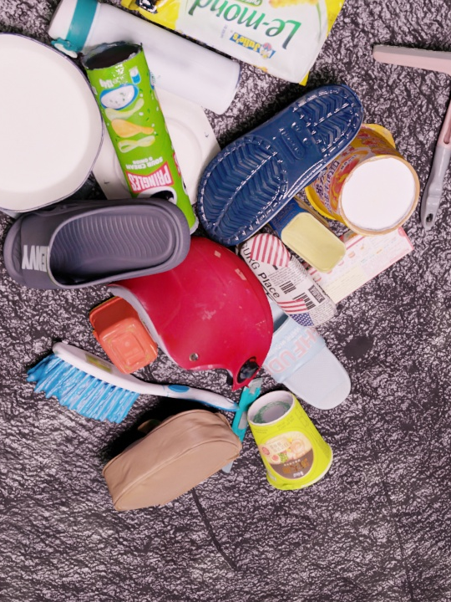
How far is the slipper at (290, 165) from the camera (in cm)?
98.4
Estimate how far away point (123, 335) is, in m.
1.018
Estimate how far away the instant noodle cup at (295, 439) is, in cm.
117.9
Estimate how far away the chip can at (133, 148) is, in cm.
89.9
